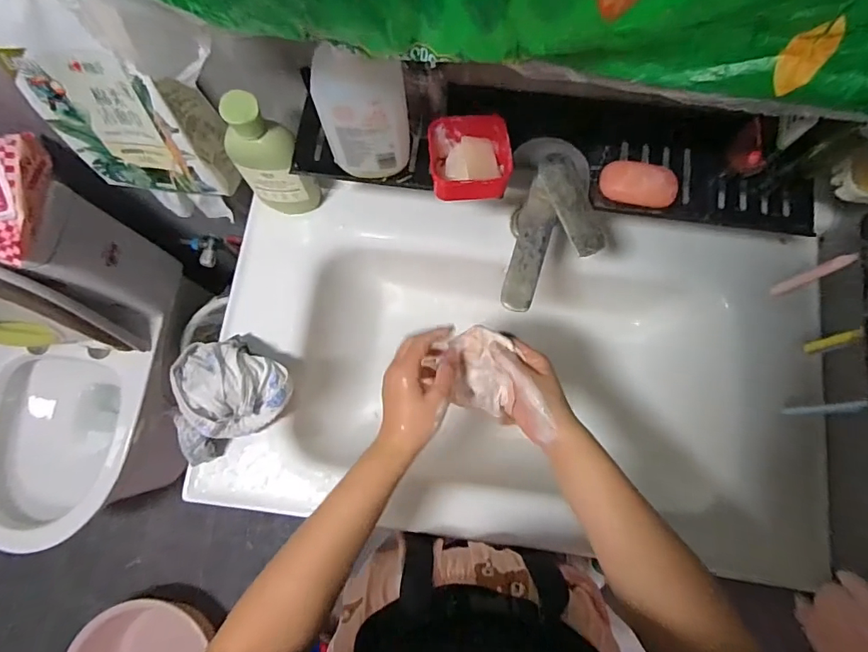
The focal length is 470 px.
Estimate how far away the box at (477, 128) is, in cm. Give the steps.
Endpoints: (469, 115), (469, 200)
Physical span ≈ 9.5 cm
Span in pixels = 200 − 115 = 85 px
Depth = focal length × physical span ÷ span in pixels = 470 × 9.5 ÷ 85 = 52.5 cm
